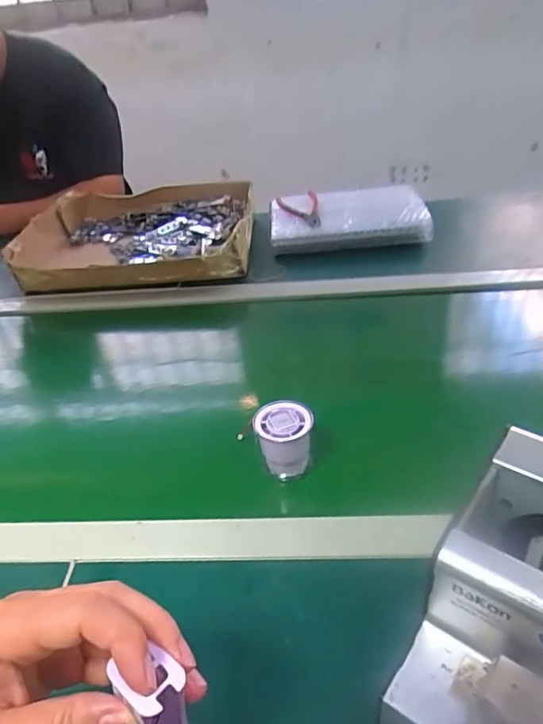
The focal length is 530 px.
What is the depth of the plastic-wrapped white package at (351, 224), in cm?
95.8
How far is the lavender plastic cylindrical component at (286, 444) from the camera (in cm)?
53.2
